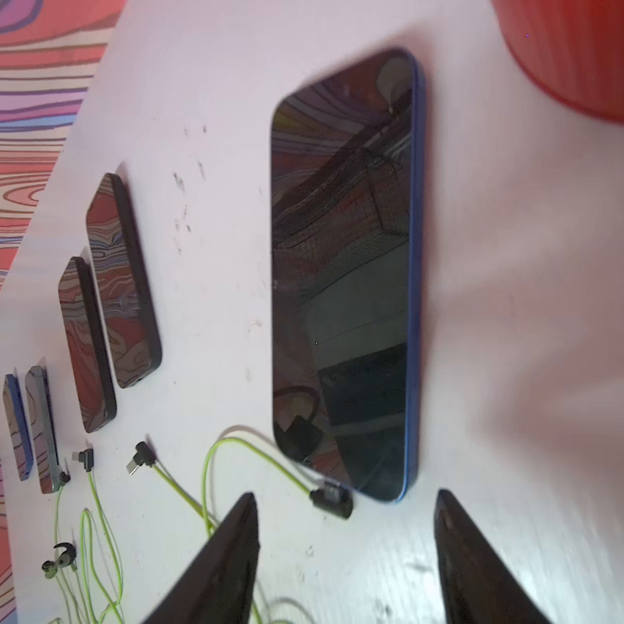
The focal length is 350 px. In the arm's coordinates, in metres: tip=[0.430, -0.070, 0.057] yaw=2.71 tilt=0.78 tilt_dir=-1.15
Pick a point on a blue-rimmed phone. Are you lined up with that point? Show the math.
Blue-rimmed phone: pixel (341, 281)
Where the gripper would land if lowered straight down: (417, 461)
Offset right in the picture ≈ -0.032 m
Offset up in the picture ≈ 0.064 m
Picture right, in the arm's axes = (cos(yaw), sin(yaw)) = (cos(2.71), sin(2.71)) = (-0.908, 0.418)
Picture up, in the arm's axes = (-sin(yaw), cos(yaw)) = (-0.418, -0.908)
Move = offset right × picture right + offset up × picture up = -0.032 × (-0.908, 0.418) + 0.064 × (-0.418, -0.908) = (0.002, -0.071) m
Goal = tip + move = (0.430, -0.070) + (0.002, -0.071) = (0.432, -0.141) m
Distance to move = √(0.002² + (-0.071)²) = 0.071 m
Lined up (within 0.02 m)? 0.071 ≥ 0.02, so no
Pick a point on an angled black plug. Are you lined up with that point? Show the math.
Angled black plug: pixel (331, 500)
Where the gripper would land if lowered straight down: (417, 461)
Offset right in the picture ≈ -0.041 m
Offset up in the picture ≈ -0.026 m
Picture right, in the arm's axes = (cos(yaw), sin(yaw)) = (cos(2.71), sin(2.71)) = (-0.908, 0.418)
Picture up, in the arm's axes = (-sin(yaw), cos(yaw)) = (-0.418, -0.908)
Move = offset right × picture right + offset up × picture up = -0.041 × (-0.908, 0.418) + (-0.026) × (-0.418, -0.908) = (0.048, 0.006) m
Goal = tip + move = (0.430, -0.070) + (0.048, 0.006) = (0.478, -0.064) m
Distance to move = √(0.048² + 0.006²) = 0.048 m
Lined up (within 0.02 m)? 0.048 ≥ 0.02, so no
